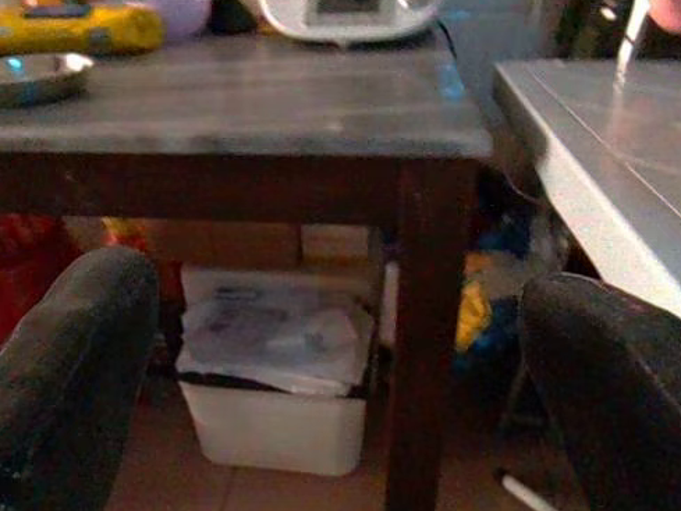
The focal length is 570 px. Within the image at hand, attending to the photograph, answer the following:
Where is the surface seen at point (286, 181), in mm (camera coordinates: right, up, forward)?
(-47, 64, 482)

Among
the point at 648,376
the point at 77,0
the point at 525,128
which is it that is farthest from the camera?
the point at 77,0

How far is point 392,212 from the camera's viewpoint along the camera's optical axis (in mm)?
495

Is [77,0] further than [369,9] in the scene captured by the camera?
Yes

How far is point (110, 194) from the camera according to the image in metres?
0.510

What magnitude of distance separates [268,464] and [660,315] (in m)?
0.997

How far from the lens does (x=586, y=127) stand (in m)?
0.461

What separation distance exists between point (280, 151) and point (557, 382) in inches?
15.04

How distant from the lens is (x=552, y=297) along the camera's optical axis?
0.097 metres

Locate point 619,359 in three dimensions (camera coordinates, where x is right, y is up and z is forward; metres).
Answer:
(0.037, -0.014, 0.076)

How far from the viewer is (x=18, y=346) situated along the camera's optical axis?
0.215 ft

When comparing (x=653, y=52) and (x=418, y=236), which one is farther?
(x=653, y=52)

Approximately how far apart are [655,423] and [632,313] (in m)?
0.016

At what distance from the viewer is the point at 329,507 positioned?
940 mm

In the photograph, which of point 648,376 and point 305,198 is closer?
point 648,376

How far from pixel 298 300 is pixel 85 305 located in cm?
93.3

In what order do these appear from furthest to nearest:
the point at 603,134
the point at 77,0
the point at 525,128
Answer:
the point at 77,0, the point at 525,128, the point at 603,134

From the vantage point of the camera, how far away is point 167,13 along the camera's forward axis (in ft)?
2.817

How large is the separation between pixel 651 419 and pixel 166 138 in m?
0.440

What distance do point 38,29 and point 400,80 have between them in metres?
0.524

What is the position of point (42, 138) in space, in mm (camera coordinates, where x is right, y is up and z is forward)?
(-255, 101, 464)

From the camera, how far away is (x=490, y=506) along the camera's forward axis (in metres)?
0.944

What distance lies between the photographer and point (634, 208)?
31.9cm
